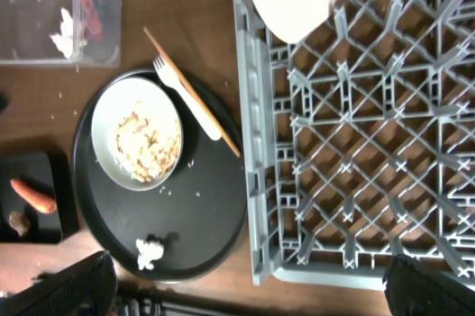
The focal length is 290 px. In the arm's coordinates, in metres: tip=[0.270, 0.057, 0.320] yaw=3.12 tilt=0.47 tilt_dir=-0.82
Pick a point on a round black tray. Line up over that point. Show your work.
Round black tray: pixel (194, 216)
Spot straight below the gripper: (331, 166)
Error right in the picture ≈ -0.217 m
Error up in the picture ≈ -0.095 m
Picture right, in the arm's axes = (cos(yaw), sin(yaw)) = (cos(3.12), sin(3.12)) = (-1.000, 0.022)
Picture up, in the arm's axes = (-sin(yaw), cos(yaw)) = (-0.022, -1.000)
Move = error right * picture right + error up * picture up = -0.217 * (-1.000, 0.022) + (-0.095) * (-0.022, -1.000) = (0.219, 0.090) m
Goal = tip + move = (0.270, 0.057) + (0.219, 0.090) = (0.489, 0.147) m
Length of the move = sqrt(0.219^2 + 0.090^2) = 0.237 m
Already lined up (within 0.02 m)? 0.237 >= 0.02, so no
